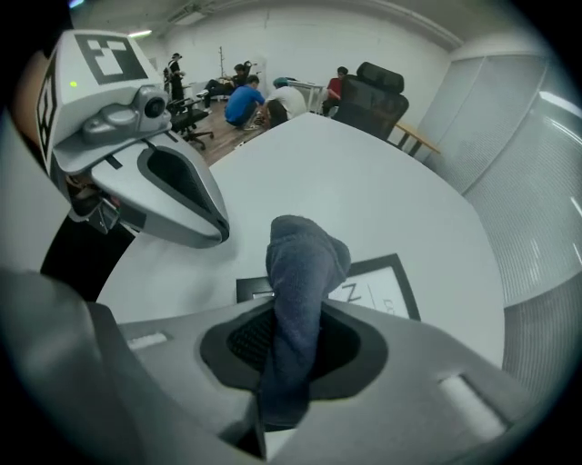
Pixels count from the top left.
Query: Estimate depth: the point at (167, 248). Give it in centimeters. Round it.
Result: about 15 centimeters
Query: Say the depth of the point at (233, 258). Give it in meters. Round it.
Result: about 0.15 meters
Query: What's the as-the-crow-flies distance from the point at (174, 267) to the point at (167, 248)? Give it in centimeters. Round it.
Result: about 3 centimeters
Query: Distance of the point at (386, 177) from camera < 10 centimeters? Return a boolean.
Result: false
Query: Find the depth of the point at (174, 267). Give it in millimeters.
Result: about 135 millimeters
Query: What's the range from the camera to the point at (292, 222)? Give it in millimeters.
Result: about 118 millimeters
